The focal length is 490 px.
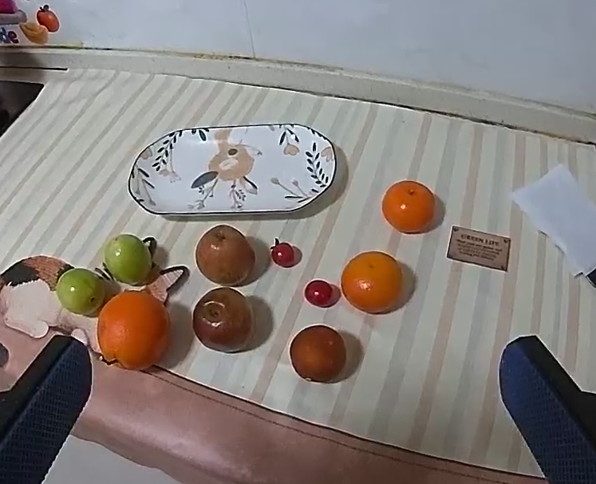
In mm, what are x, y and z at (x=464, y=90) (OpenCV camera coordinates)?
(246, -219, 673)

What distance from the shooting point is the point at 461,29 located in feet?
1.959

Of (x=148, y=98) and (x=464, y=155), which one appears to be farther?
(x=148, y=98)

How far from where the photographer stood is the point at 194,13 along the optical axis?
0.718m

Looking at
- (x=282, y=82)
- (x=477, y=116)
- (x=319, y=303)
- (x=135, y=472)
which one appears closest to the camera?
(x=319, y=303)

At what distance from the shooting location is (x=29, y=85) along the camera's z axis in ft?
2.859

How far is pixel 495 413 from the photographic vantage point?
44.8cm

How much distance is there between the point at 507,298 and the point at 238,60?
54.5 cm

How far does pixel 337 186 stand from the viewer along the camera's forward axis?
64.0cm

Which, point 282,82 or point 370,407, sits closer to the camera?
point 370,407

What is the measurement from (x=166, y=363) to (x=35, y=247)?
0.909ft

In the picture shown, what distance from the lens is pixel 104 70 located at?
0.866 metres

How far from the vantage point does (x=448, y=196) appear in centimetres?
61.3

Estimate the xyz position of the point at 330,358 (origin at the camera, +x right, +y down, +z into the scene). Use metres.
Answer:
(0.031, 0.110, 0.458)

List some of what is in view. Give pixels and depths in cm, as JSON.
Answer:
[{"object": "small brown card", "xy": [479, 249], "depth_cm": 56.3}, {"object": "white power bank", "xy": [570, 226], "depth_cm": 55.0}]

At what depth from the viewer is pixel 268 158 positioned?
670 millimetres

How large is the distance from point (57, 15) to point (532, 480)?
41.03 inches

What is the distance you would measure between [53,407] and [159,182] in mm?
593
